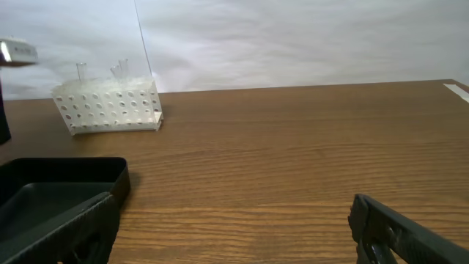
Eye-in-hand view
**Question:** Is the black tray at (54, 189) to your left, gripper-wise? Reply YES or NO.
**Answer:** YES

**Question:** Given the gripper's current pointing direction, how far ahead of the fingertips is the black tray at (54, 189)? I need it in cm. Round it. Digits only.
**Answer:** 19

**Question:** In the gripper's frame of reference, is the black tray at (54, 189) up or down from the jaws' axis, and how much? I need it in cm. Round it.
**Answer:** 16 down

